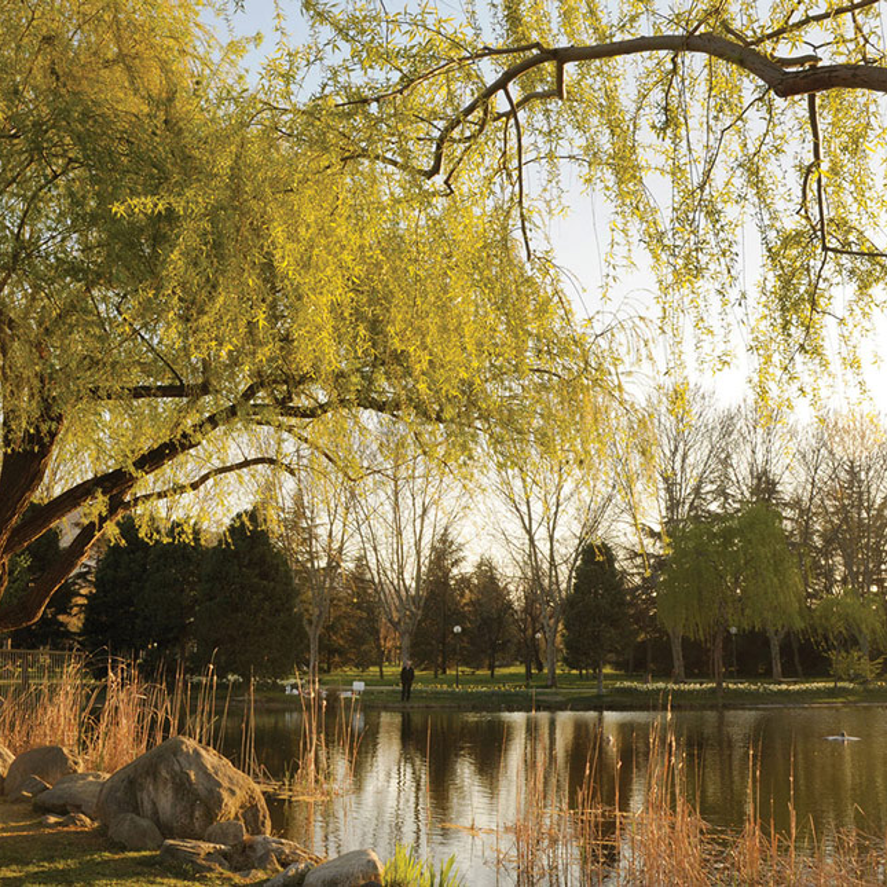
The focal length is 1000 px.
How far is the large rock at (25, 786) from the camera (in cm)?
831.2
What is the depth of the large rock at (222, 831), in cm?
702.7
